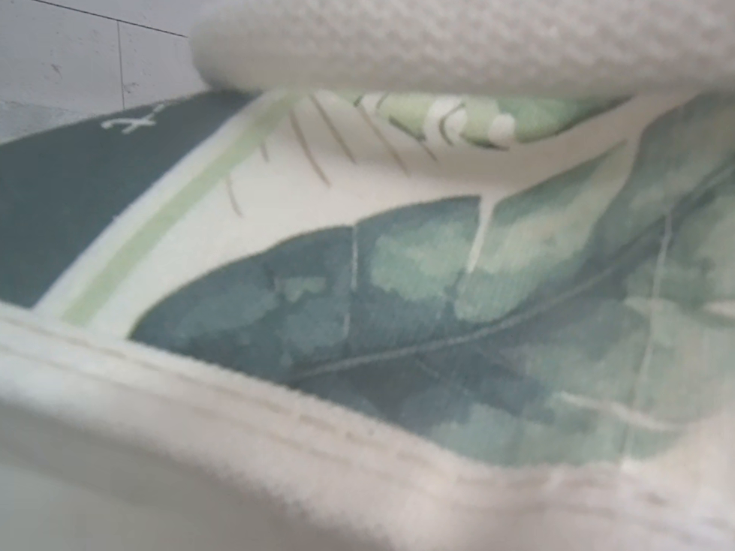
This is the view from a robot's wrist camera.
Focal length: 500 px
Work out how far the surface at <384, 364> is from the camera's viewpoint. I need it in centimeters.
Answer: Approximately 6.6 centimeters.
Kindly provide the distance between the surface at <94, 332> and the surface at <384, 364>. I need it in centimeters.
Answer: roughly 4.4 centimeters
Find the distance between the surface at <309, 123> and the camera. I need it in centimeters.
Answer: Its depth is about 9.1 centimeters.
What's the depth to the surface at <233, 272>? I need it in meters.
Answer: That's 0.081 meters.
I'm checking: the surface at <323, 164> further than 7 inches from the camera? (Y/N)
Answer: N
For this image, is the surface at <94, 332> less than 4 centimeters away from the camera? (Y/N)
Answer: N
